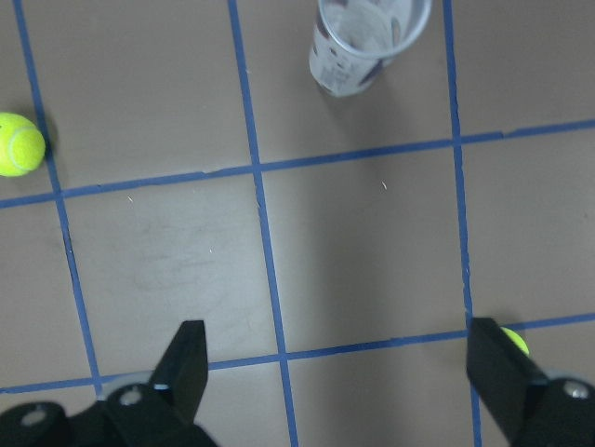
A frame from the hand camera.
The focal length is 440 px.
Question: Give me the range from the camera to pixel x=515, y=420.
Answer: 10.8 cm

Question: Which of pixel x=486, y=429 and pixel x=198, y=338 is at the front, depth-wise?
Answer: pixel x=198, y=338

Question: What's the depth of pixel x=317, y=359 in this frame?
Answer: 54.7 cm

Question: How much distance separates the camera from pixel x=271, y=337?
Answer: 54.1 cm

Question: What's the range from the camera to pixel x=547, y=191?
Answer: 51.9 cm

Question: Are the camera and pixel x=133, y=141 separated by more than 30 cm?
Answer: yep

